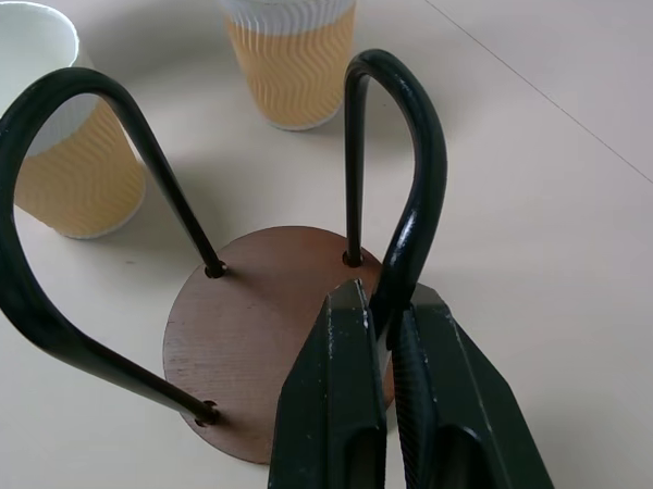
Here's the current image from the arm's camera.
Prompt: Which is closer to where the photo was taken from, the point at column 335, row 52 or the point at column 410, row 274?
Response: the point at column 410, row 274

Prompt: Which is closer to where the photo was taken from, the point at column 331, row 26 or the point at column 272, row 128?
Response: the point at column 331, row 26

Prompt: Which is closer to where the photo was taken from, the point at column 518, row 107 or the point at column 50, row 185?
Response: the point at column 50, row 185

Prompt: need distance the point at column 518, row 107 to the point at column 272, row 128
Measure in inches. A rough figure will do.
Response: about 6 inches

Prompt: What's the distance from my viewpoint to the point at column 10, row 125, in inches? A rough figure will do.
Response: about 3 inches

